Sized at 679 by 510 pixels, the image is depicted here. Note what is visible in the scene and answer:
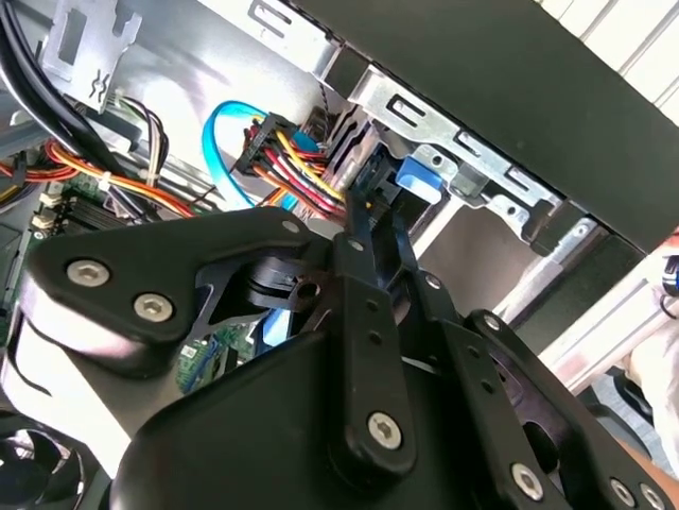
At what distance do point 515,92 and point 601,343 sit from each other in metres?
0.37

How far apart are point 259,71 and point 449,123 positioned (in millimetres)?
188

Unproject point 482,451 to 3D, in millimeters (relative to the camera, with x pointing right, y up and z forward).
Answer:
(24, -33, 69)

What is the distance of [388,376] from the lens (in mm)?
75

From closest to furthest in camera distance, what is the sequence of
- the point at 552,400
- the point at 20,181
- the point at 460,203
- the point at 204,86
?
the point at 552,400 → the point at 460,203 → the point at 20,181 → the point at 204,86

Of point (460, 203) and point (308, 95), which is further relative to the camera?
point (308, 95)

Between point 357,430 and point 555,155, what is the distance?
11.1 centimetres

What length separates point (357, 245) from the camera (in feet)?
0.39

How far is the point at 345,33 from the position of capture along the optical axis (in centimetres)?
11.3

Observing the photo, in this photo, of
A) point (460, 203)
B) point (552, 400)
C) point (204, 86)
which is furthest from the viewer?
point (204, 86)

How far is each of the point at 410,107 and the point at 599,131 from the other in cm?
5.9

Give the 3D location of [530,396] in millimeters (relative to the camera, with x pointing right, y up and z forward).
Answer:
(46, -35, 100)

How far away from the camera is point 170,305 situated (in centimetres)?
7.2

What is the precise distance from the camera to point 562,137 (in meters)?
0.13

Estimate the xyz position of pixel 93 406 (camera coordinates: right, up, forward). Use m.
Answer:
(-0.038, -0.024, 0.065)

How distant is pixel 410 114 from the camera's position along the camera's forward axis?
0.423ft

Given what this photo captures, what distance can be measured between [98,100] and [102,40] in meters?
0.03

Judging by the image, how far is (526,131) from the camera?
127 mm

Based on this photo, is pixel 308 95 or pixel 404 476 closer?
pixel 404 476

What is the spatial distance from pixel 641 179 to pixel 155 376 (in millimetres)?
152

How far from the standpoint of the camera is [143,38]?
0.27 meters

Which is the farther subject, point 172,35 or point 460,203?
point 172,35

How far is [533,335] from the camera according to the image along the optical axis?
167 millimetres
